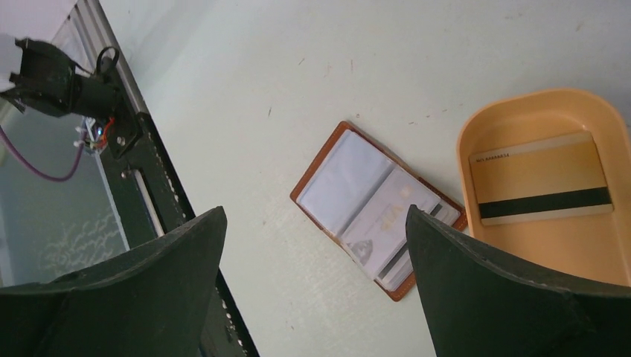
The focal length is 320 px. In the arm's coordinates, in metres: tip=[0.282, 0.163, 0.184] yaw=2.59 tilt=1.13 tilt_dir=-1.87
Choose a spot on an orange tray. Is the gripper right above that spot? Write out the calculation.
Orange tray: pixel (579, 245)
Going straight down, the gripper lands at: (394, 224)
Error right in the image ≈ 0.133 m
Error up in the image ≈ -0.017 m
Image right, in the arm's axes = (cos(yaw), sin(yaw)) = (cos(2.59), sin(2.59)) = (-0.852, 0.524)
Image up, in the arm's axes = (-sin(yaw), cos(yaw)) = (-0.524, -0.852)
Move = error right * image right + error up * image up = 0.133 * (-0.852, 0.524) + (-0.017) * (-0.524, -0.852) = (-0.104, 0.084) m
Target = tip + move = (0.282, 0.163) + (-0.104, 0.084) = (0.178, 0.247) m
Length of the move = sqrt((-0.104)^2 + 0.084^2) = 0.134 m
Lined up (within 0.02 m)? 0.134 >= 0.02, so no
